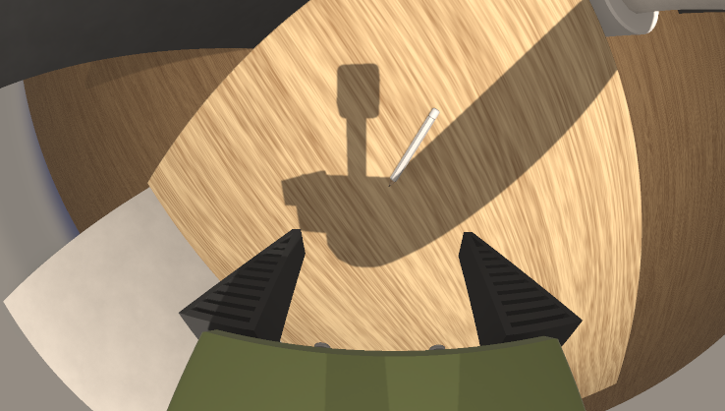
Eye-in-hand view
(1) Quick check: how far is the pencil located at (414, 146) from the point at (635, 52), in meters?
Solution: roughly 1.147 m
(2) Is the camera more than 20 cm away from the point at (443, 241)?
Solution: Yes.
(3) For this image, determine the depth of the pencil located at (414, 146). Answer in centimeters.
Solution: 26.0 cm, roughly.
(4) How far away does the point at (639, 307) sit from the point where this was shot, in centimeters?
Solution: The point at (639, 307) sits about 104.3 cm away.
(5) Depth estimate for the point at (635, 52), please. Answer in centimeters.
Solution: About 53.8 cm from the camera.
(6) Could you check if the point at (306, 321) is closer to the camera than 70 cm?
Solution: Yes.
